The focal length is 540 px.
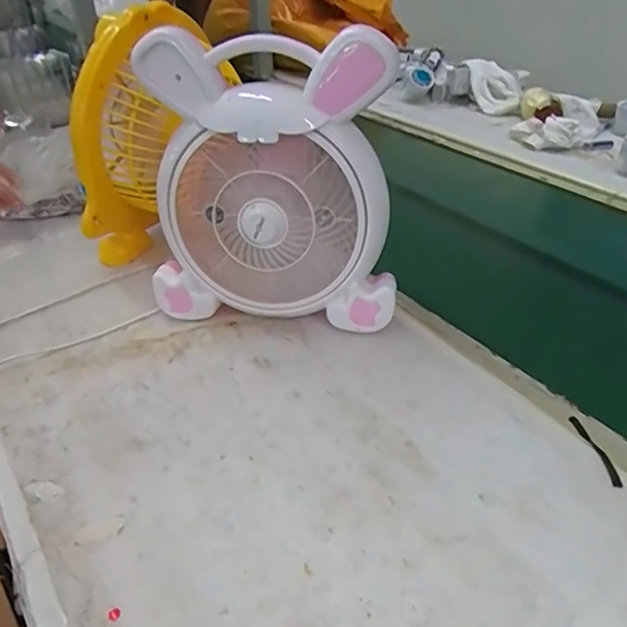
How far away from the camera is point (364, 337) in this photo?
1.815ft

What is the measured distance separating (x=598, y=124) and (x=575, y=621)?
1053mm

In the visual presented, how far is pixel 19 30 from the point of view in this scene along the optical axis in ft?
5.415

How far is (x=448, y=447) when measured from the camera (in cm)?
43.9

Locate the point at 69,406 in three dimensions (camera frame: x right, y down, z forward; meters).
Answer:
(-0.212, 0.081, 0.469)

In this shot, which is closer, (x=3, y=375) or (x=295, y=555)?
(x=295, y=555)

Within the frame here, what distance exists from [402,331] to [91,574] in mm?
348

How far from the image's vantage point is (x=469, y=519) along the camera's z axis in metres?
0.388

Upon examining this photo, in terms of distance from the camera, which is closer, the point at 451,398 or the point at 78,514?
the point at 78,514

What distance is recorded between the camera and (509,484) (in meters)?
0.410

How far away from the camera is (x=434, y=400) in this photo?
1.587ft

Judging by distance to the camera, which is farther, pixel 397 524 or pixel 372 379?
pixel 372 379

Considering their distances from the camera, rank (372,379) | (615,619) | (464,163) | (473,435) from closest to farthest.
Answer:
(615,619) → (473,435) → (372,379) → (464,163)

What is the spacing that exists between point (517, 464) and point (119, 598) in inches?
11.91

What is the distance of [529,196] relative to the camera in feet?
2.929

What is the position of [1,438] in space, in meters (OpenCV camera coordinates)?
(-0.260, 0.104, 0.450)

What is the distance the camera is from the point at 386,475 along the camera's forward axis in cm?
41.8

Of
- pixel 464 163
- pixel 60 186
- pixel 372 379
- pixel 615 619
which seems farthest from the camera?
pixel 464 163

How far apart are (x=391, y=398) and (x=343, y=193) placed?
7.49 inches

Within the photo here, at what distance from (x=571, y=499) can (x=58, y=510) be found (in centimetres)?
37.7

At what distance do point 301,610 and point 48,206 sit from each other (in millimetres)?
683

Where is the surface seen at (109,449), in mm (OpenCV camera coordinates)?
(-166, 111, 439)

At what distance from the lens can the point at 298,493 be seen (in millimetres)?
411
